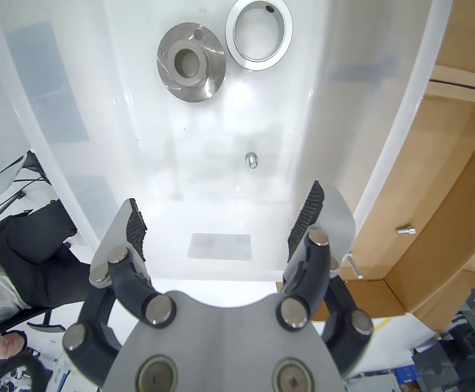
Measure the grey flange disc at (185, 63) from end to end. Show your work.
True span: about 5.5 cm
Edge pixels: (158, 70), (224, 54)
Span in pixels = sqrt((224 - 158)^2 + (70 - 54)^2) = 68 px
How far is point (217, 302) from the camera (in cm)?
38.3
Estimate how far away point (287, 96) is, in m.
0.16
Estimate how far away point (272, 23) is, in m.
0.13
